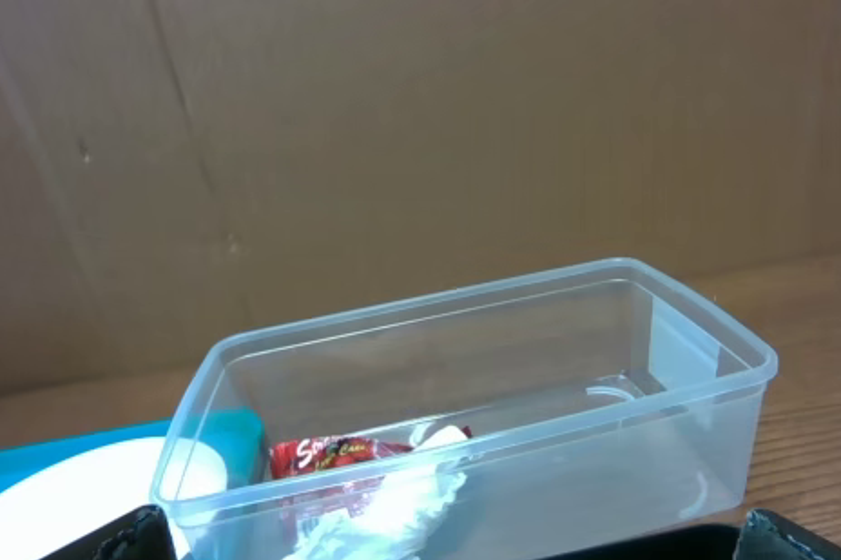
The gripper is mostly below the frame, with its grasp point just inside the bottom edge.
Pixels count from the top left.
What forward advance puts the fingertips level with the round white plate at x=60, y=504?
The round white plate at x=60, y=504: 24.8 cm.
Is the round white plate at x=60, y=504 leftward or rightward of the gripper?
Looks like left.
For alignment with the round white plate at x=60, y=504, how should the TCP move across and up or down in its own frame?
It's 27.9 cm to the left and 21.7 cm down.
